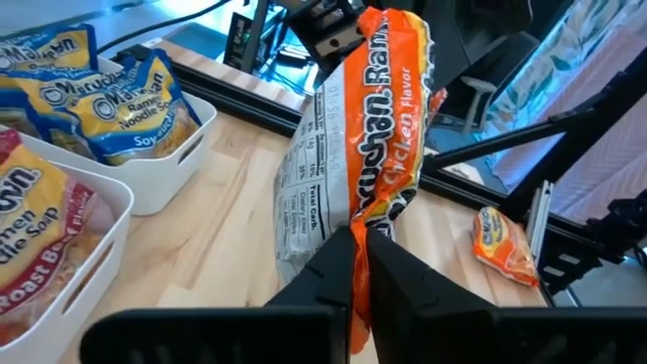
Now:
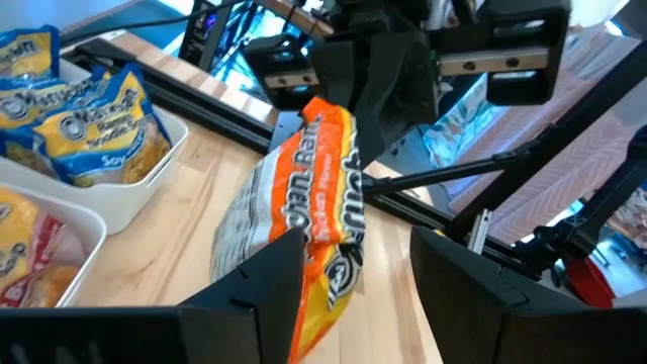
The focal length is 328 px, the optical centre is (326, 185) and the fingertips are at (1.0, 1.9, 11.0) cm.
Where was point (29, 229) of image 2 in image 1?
[60, 194]
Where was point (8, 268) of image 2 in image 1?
[41, 229]
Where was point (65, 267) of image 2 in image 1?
[98, 236]
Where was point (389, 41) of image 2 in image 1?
out of view
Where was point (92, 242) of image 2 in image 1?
[121, 209]
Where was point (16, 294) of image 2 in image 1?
[52, 258]
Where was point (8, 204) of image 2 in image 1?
[39, 169]
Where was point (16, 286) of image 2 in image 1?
[51, 250]
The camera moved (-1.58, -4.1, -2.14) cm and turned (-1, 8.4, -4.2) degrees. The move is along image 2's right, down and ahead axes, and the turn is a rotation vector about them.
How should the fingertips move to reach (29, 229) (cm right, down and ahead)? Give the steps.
Match in image 1: (60, 194)
Lens distortion: small
With the camera's turn undone = (60, 194) rotated by (1, -8.4, 4.2) degrees = (-31, 165)
Disparity in y = 165 - 229 = -64 px
Pixels from centre = 165 - 185 = -20 px
Depth = (focal length · move down - pixels from centre · move ahead) / disparity = (328 · (-4.1) - (-20) · (-2.14)) / (-64) = (-1344.8 - 42.8) / (-64) = -1387.6 / (-64) = 21.7 cm
Right of the camera ≈ -19.9 cm
Down from the camera ≈ 2.9 cm
From the fingertips = (right, down, depth) - fingertips = (-19.9, 2.9, 21.7) - (1.0, 1.9, 11.0) = (-20.9, 1.0, 10.7) cm
Would the fingertips close on that exact spot? no
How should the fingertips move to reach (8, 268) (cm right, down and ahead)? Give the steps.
Match in image 1: (41, 229)
Lens distortion: small
With the camera's turn undone = (41, 229) rotated by (1, -8.4, 4.2) degrees = (-59, 204)
Disparity in x = -59 - 8 = -67 px
Pixels from centre = -59 - 326 = -385 px
Depth = (focal length · move right - pixels from centre · move ahead) / disparity = (328 · (-1.58) - (-385) · (-2.14)) / (-67) = (-518.24 - 823.9) / (-67) = -1342.14 / (-67) = 20.0 cm
Right of the camera ≈ -19.6 cm
Down from the camera ≈ 5.1 cm
From the fingertips = (right, down, depth) - fingertips = (-19.6, 5.1, 20.0) - (1.0, 1.9, 11.0) = (-20.6, 3.2, 9.0) cm
Would the fingertips close on that exact spot? no
